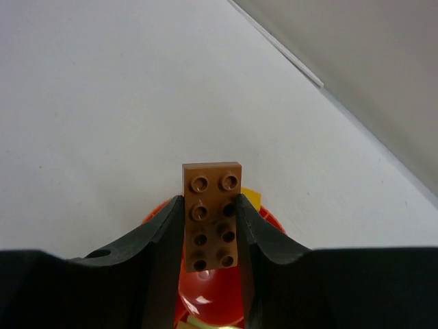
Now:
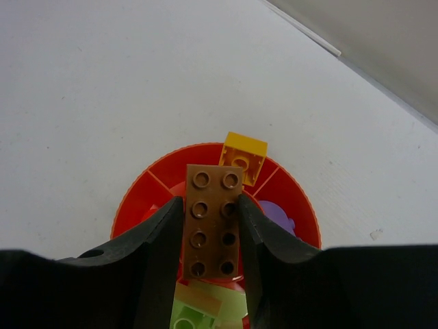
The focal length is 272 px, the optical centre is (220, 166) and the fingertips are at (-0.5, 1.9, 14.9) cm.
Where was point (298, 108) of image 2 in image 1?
[282, 139]
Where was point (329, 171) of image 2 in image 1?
[306, 201]
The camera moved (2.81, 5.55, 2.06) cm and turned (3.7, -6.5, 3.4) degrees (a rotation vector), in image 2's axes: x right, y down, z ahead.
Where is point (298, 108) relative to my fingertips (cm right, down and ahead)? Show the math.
Same point in image 1: (282, 139)
Lens distortion: small
Without the rotation = (282, 139) rotated by (-3.7, 6.5, -3.4) degrees = (314, 151)
Disparity in y = 151 - 108 = 43 px
Pixels from centre = 151 - 166 = -15 px
Depth = (focal length · move down - pixels from centre · move ahead) / disparity = (272 · 5.55 - (-15) · 2.06) / 43 = (1509.6 - (-30.9)) / 43 = 1540.5 / 43 = 35.8 cm
Right of the camera = (x - centre x) · depth / focal length = (298 - 220) · 35.8 / 272 = 10.3 cm
Down from the camera = (y - centre y) · depth / focal length = (108 - 166) · 35.8 / 272 = -7.6 cm
From the fingertips = (right, down, depth) - fingertips = (10.3, -7.6, 35.8) - (-0.5, 1.9, 14.9) = (10.8, -9.5, 20.9) cm
If I closed now, would that point be between the fingertips? no
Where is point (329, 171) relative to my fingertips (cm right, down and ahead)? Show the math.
Same point in image 1: (306, 201)
Lens distortion: small
Without the rotation = (306, 201) rotated by (-3.7, 6.5, -3.4) degrees = (345, 215)
Disparity in y = 215 - 171 = 44 px
Pixels from centre = 215 - 166 = 49 px
Depth = (focal length · move down - pixels from centre · move ahead) / disparity = (272 · 5.55 - 49 · 2.06) / 44 = (1509.6 - 100.94) / 44 = 1408.66 / 44 = 32.0 cm
Right of the camera = (x - centre x) · depth / focal length = (329 - 220) · 32.0 / 272 = 12.8 cm
Down from the camera = (y - centre y) · depth / focal length = (171 - 166) · 32.0 / 272 = 0.6 cm
From the fingertips = (right, down, depth) - fingertips = (12.8, 0.6, 32.0) - (-0.5, 1.9, 14.9) = (13.3, -1.3, 17.1) cm
If I closed now, would that point be between the fingertips? no
